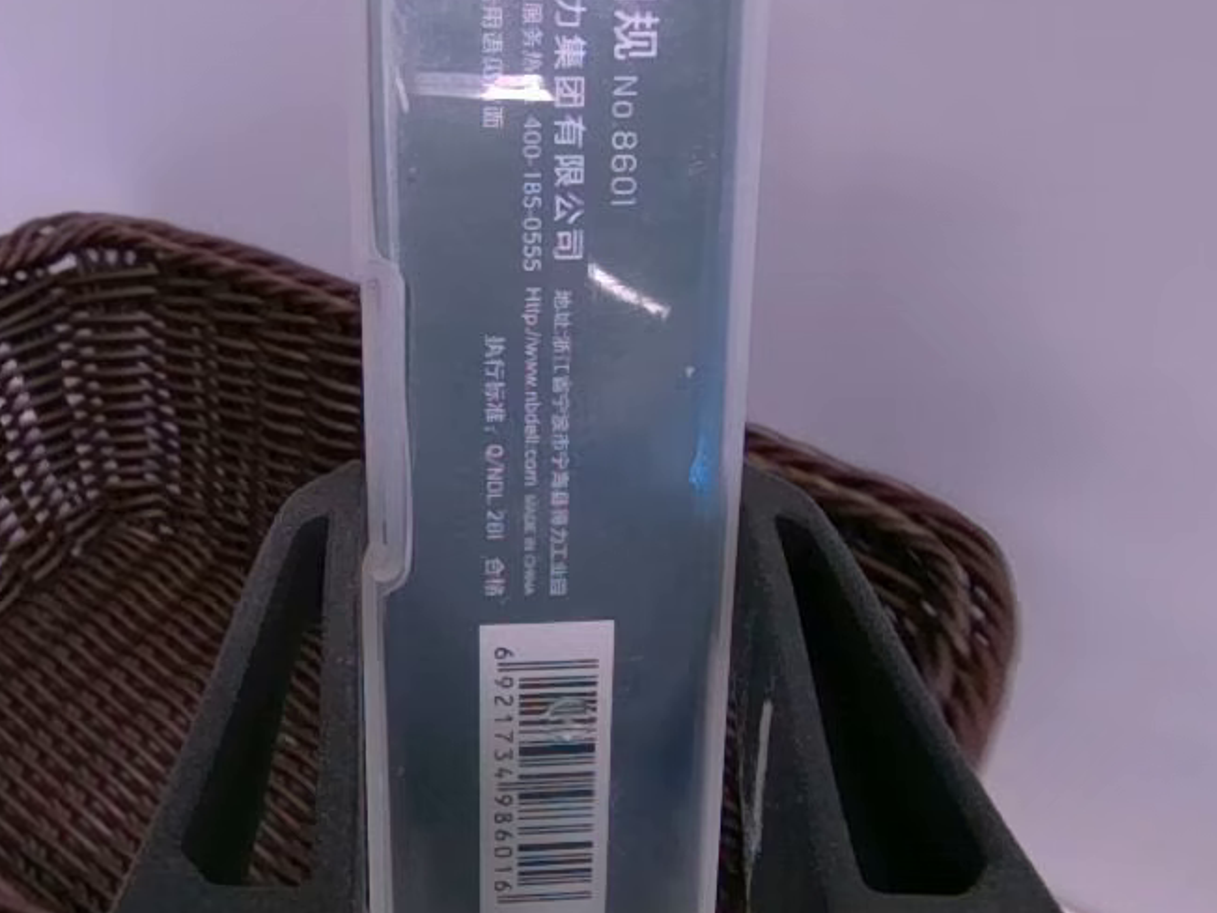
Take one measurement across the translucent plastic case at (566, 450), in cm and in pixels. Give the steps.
Real span ≈ 3.2 cm
Edges: (369, 448), (742, 452)
Span in pixels = √((742 − 369)² + (452 − 448)²) = 373 px
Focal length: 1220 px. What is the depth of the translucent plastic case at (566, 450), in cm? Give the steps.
Distance from the camera = focal length × real span ÷ span in pixels = 1220 × 3.2 ÷ 373 = 10.5 cm
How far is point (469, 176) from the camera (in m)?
0.097
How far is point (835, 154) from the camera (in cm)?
25.3
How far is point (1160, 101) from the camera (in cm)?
21.5
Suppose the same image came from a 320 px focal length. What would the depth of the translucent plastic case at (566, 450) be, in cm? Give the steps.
Distance from the camera = focal length × real span ÷ span in pixels = 320 × 3.2 ÷ 373 = 2.7 cm
